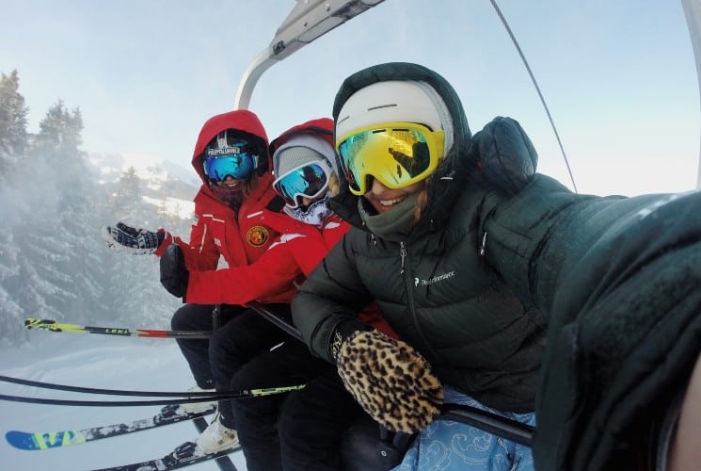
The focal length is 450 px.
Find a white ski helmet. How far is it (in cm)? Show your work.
Pixel: (390, 106)
Edge pixels: (339, 112), (442, 101)
Size in the image = sqrt((442 - 339)^2 + (112 - 101)^2) = 104 px
Physical size: about 20.6 cm
Depth = focal length * physical size / size in the image = 450 * 20.6 / 104 = 89.1 cm
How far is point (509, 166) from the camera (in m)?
0.715
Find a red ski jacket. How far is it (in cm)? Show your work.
Pixel: (278, 253)
Edge pixels: (235, 302), (331, 121)
Size in the image = sqrt((331 - 235)^2 + (302 - 121)^2) = 205 px
Physical size: about 63.8 cm
Depth = focal length * physical size / size in the image = 450 * 63.8 / 205 = 140.0 cm
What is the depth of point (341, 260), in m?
1.057
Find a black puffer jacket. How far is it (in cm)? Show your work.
Pixel: (431, 279)
Edge pixels: (343, 87), (493, 406)
Size in the image = sqrt((493 - 343)^2 + (406 - 87)^2) = 353 px
Physical size: about 66.1 cm
Depth = focal length * physical size / size in the image = 450 * 66.1 / 353 = 84.3 cm
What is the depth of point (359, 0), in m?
1.482
